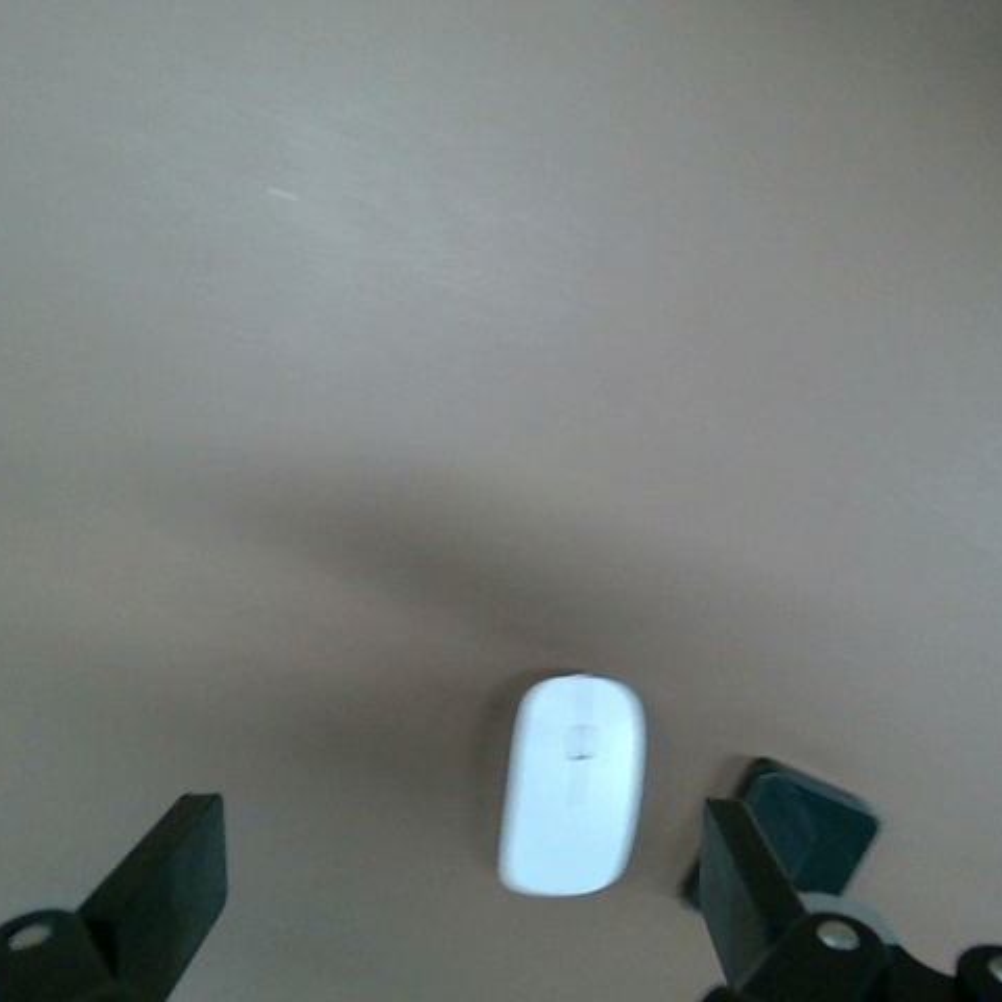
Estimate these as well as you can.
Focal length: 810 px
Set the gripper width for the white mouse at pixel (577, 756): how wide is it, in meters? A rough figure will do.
Approximately 0.06 meters
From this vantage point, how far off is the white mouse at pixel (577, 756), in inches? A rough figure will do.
Approximately 15 inches
